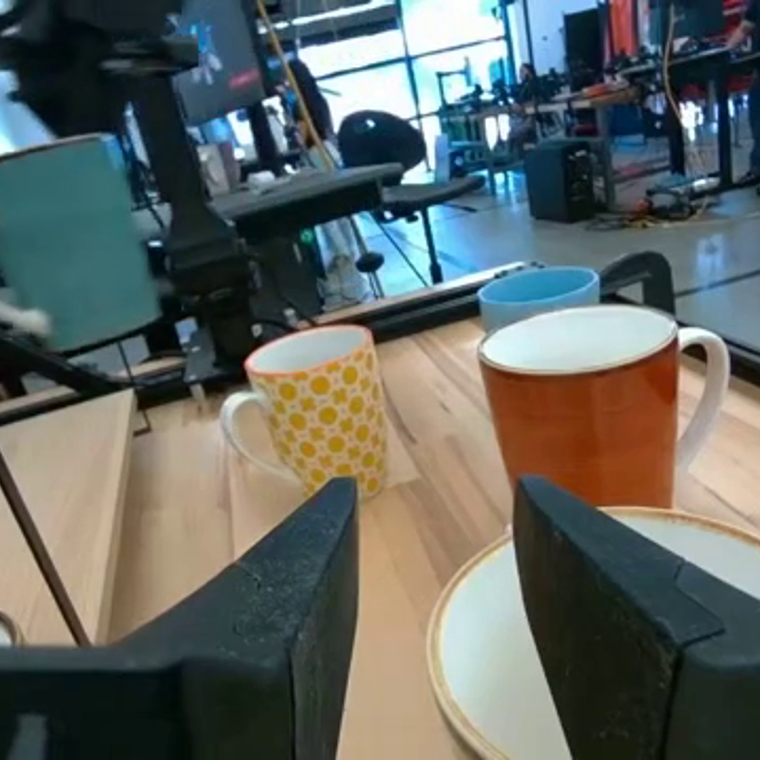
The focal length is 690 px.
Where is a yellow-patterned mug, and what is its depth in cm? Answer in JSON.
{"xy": [315, 391], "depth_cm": 42.1}
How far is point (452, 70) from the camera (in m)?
4.52
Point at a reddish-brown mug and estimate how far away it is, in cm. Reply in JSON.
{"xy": [579, 362], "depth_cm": 30.9}
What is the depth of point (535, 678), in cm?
15.7
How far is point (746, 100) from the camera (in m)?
4.25
